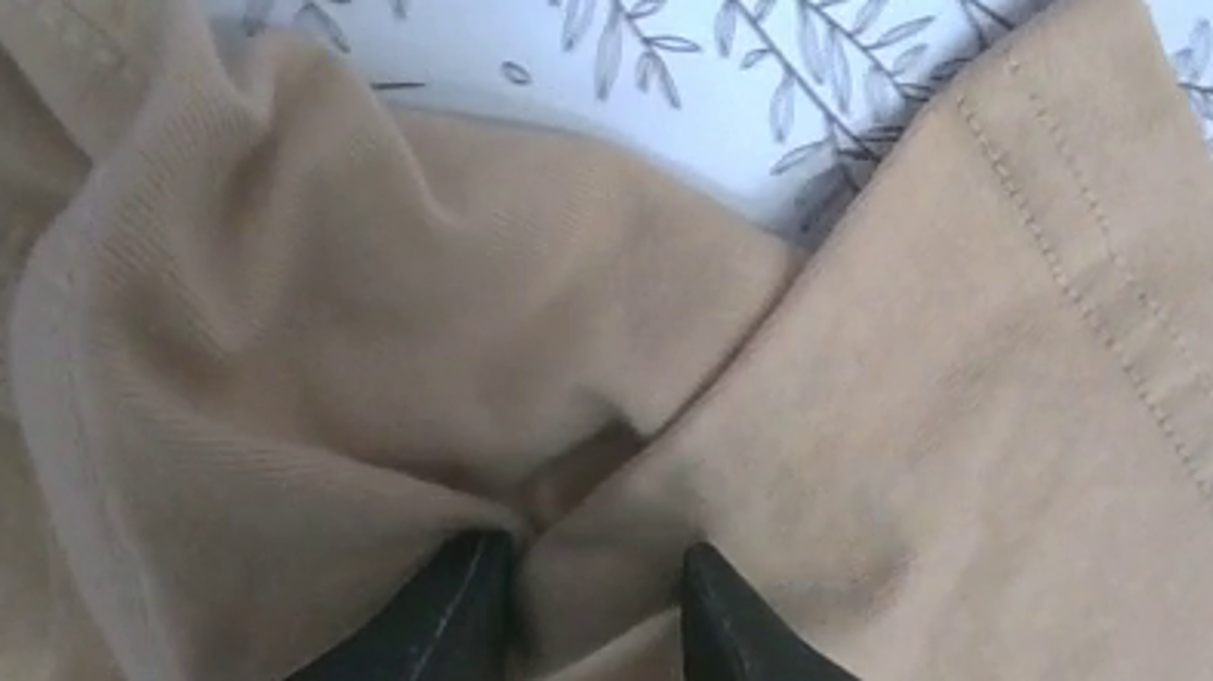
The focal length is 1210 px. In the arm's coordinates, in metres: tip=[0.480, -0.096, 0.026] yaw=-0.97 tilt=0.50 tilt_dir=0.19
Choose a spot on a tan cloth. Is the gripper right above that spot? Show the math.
Tan cloth: at (78, 358)
Spot straight below the gripper: (582, 552)
Error right in the picture ≈ -0.054 m
Error up in the picture ≈ 0.032 m
Picture right, in the arm's axes = (cos(yaw), sin(yaw)) = (cos(-0.97), sin(-0.97)) = (0.565, -0.825)
Picture up, in the arm's axes = (-sin(yaw), cos(yaw)) = (0.825, 0.565)
Move = error right · picture right + error up · picture up = -0.054 · (0.565, -0.825) + 0.032 · (0.825, 0.565) = (-0.004, 0.063) m
Goal = tip + move = (0.480, -0.096) + (-0.004, 0.063) = (0.476, -0.033) m
Length of the move = √((-0.004)² + 0.063²) = 0.063 m
Lined up (within 0.02 m)? 0.063 ≥ 0.02, so no
